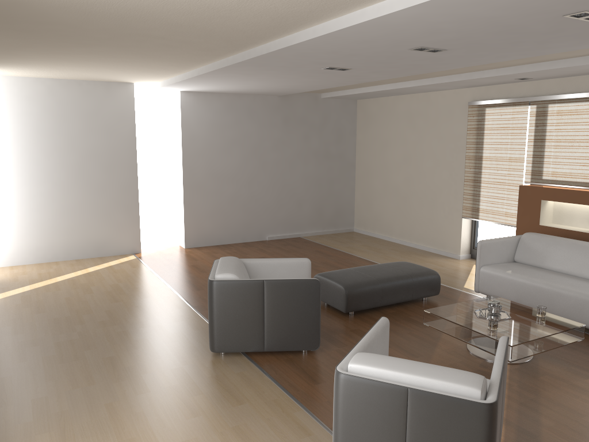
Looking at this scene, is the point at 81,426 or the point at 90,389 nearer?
the point at 81,426

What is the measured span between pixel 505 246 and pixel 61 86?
6224mm

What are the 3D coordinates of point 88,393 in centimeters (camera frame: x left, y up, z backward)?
(145, -121, -359)

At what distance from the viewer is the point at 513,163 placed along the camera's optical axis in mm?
6723

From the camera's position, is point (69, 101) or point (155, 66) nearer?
point (155, 66)

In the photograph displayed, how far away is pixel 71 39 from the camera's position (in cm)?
431

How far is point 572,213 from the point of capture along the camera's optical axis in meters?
6.24

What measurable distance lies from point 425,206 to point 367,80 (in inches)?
103

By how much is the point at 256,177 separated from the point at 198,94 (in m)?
1.68

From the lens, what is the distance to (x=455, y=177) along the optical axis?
25.0 feet

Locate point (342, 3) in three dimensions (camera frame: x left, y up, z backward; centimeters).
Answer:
(-29, 133, -312)

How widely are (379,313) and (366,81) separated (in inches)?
119

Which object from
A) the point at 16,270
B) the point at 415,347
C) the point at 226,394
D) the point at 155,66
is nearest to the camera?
the point at 226,394

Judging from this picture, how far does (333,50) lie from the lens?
14.1 ft

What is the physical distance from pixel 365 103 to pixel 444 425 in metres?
7.79

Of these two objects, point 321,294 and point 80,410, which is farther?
point 321,294

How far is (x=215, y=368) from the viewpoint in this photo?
399 cm

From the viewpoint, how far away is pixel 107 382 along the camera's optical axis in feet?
12.3

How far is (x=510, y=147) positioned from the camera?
22.1 ft

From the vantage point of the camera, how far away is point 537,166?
6.42 m

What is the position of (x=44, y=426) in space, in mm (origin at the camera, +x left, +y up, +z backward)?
(1559, -1279, -3174)

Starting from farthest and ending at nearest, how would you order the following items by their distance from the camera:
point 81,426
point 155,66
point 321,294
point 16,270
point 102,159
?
point 102,159 → point 16,270 → point 155,66 → point 321,294 → point 81,426

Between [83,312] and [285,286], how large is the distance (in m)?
2.43
